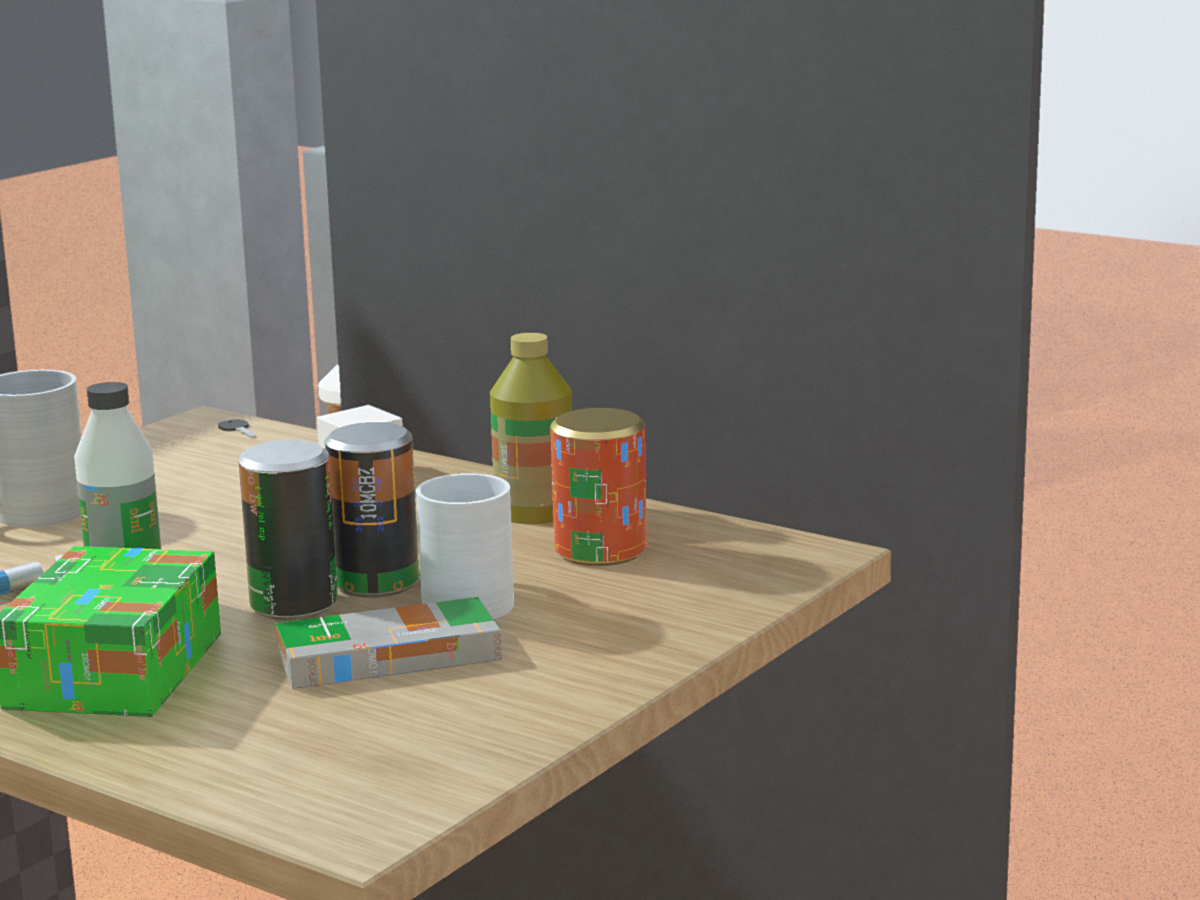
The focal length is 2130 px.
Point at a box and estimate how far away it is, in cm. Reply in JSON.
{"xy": [108, 631], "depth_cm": 140.6}
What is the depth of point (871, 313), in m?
1.890
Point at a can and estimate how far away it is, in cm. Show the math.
Pixel: (373, 508)
Opposite edges: (367, 422), (376, 596)
Span in the image = √((376 − 367)² + (596 − 422)²) = 174 px
True span ≈ 13.3 cm
Depth = focal length × true span / span in the image = 2130 × 13.3 / 174 = 162.8 cm
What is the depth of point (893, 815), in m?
2.022
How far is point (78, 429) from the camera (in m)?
1.797
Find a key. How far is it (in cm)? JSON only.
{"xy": [236, 426], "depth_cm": 203.6}
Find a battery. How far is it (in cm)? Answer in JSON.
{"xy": [19, 577], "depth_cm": 163.8}
